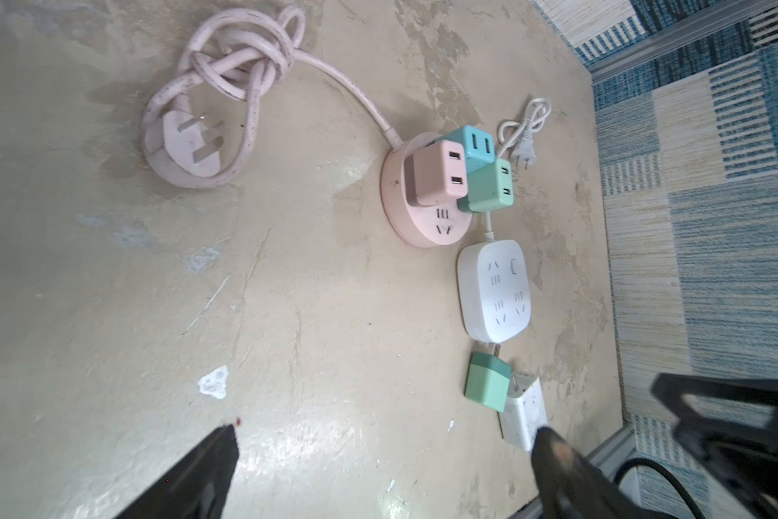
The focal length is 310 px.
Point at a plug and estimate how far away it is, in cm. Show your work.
Position in the image: (438, 161)
Opposite edges: (414, 175), (466, 169)
Size in the image = sqrt((466 - 414)^2 + (175 - 169)^2) = 52 px
Actual size ≈ 4.1 cm
Depth = focal length * actual size / size in the image = 310 * 4.1 / 52 = 24.4 cm
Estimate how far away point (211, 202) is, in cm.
19.8
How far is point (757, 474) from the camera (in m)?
0.15
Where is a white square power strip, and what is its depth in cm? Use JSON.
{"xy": [494, 285], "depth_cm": 32.9}
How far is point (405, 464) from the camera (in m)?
0.27
